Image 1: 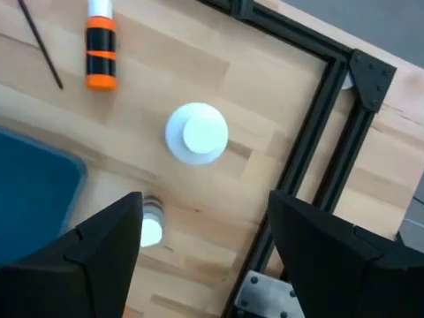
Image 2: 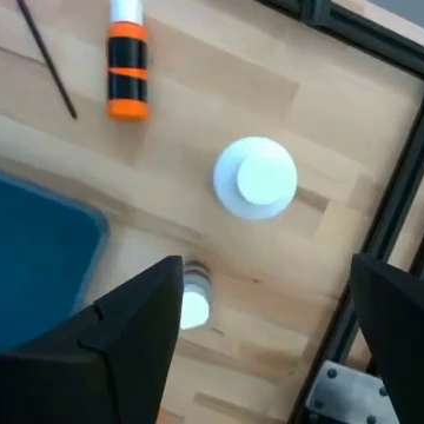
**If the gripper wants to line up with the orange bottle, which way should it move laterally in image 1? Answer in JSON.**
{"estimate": "left"}

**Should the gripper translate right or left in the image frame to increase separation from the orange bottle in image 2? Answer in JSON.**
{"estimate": "right"}

